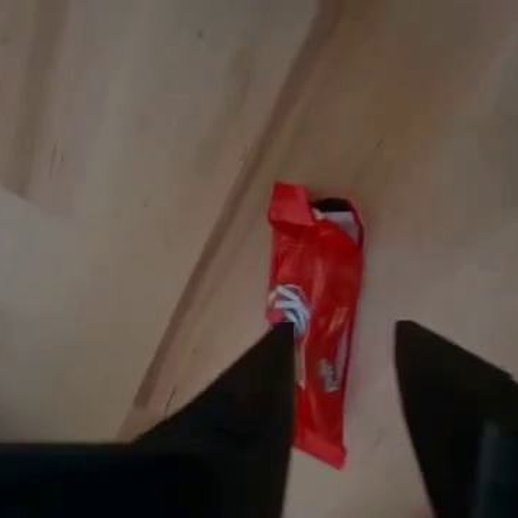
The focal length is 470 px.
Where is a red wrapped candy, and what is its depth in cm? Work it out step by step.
Pixel: (315, 274)
Opposite edges: (312, 456), (316, 200)
Span in the image = sqrt((316 - 312)^2 + (456 - 200)^2) = 256 px
Physical span ≈ 7.3 cm
Depth = focal length * physical span / span in the image = 470 * 7.3 / 256 = 13.4 cm
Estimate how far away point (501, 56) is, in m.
0.115
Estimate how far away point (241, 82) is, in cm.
12.8
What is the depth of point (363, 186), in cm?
13.3
